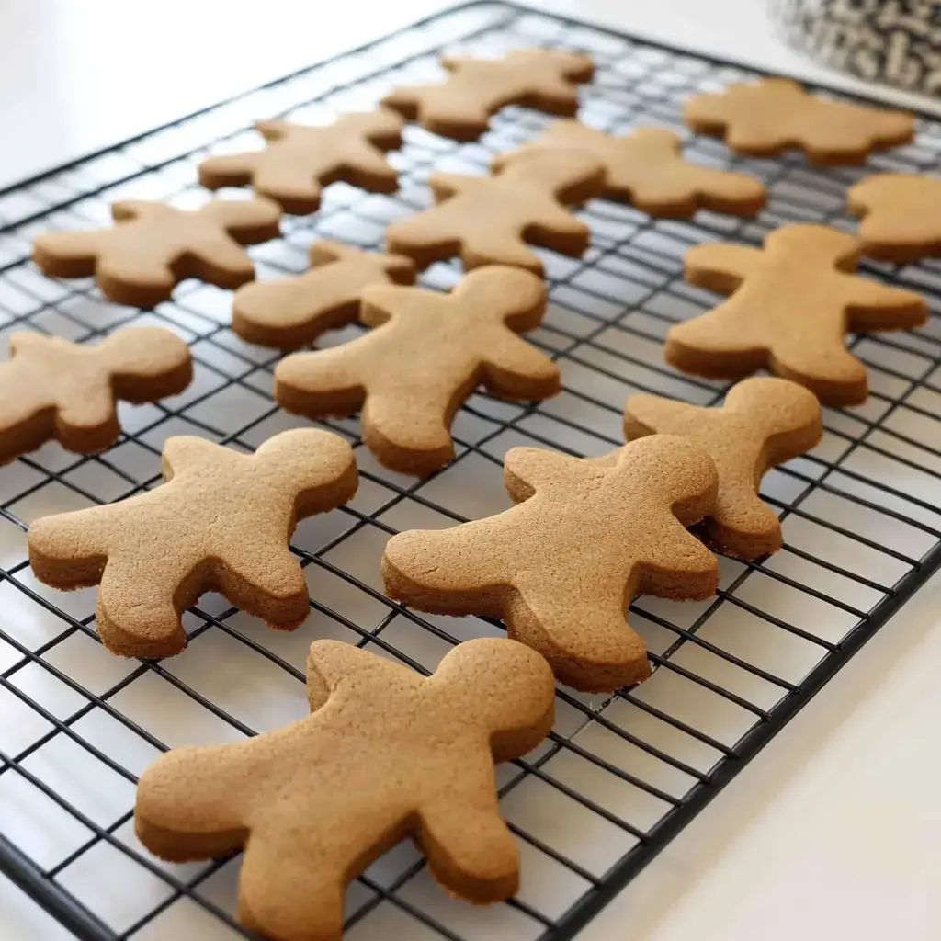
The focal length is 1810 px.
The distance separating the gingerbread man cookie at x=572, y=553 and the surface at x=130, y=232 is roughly 21.0 centimeters.
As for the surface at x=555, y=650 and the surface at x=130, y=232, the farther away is the surface at x=130, y=232.
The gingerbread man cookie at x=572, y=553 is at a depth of 43.7 centimeters.
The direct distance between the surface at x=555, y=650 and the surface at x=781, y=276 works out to 18.6 centimeters.
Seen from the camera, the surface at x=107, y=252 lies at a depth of 55.9 centimeters.
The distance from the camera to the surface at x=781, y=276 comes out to 55.5 centimeters.
